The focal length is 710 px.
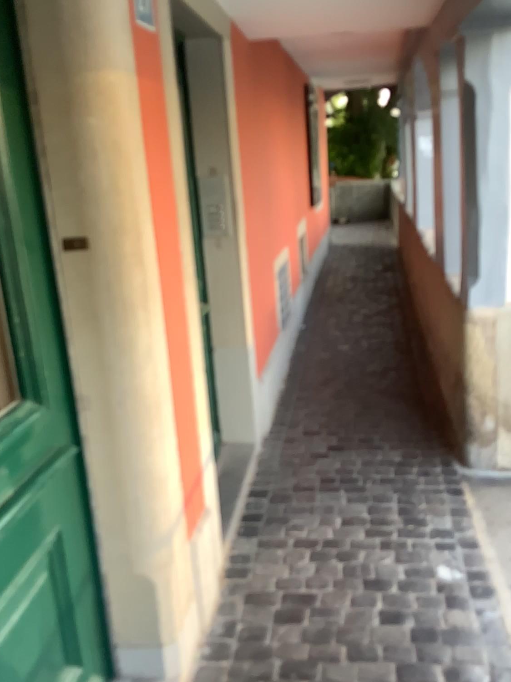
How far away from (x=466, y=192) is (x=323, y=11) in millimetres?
1018

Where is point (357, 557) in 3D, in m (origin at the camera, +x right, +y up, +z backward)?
(0.38, -0.81, -2.63)

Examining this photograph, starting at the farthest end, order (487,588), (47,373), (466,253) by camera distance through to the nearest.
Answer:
(466,253) > (487,588) > (47,373)

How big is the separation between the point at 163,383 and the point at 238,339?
151 cm

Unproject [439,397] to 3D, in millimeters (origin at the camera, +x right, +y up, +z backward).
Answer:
(1032, -317, -3973)

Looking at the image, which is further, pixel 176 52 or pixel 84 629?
pixel 176 52

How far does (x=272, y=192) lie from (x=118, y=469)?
3259 mm

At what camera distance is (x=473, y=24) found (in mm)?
2832

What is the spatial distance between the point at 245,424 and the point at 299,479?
514 mm

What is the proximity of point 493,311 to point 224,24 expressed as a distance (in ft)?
5.68

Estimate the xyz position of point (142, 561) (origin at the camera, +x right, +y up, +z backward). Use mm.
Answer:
(-307, -599, -1930)

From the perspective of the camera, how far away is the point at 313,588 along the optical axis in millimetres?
2455

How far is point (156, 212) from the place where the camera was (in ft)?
6.54

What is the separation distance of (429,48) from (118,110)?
265 cm

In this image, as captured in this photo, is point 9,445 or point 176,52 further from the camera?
point 176,52

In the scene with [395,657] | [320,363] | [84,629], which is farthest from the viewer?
[320,363]

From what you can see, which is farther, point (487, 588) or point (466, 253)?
point (466, 253)

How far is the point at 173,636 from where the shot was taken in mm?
2036

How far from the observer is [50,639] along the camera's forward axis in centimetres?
163

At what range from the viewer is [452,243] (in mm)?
3192

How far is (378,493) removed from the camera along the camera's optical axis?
122 inches

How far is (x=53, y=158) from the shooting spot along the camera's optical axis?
5.49 feet

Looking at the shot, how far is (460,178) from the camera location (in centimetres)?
307
